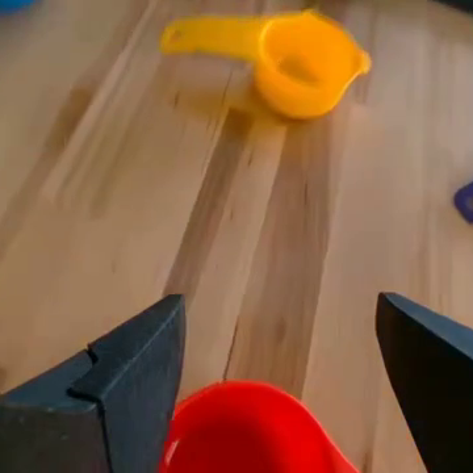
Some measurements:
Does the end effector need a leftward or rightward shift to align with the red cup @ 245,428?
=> left
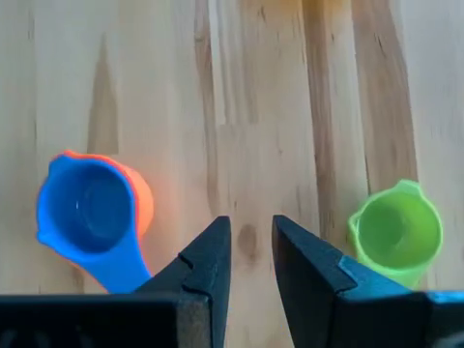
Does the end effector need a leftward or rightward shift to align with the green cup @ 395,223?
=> right
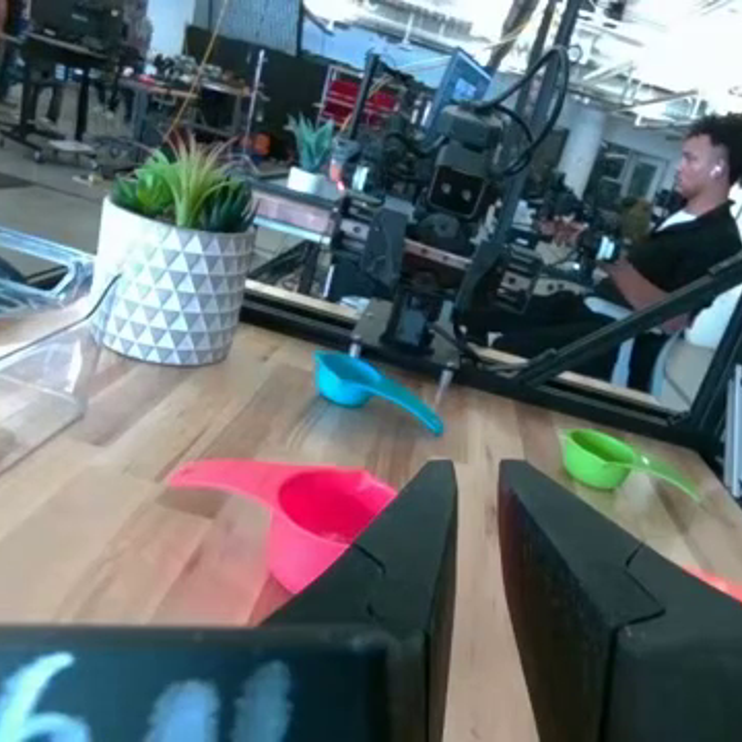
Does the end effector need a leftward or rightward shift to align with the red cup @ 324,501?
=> left
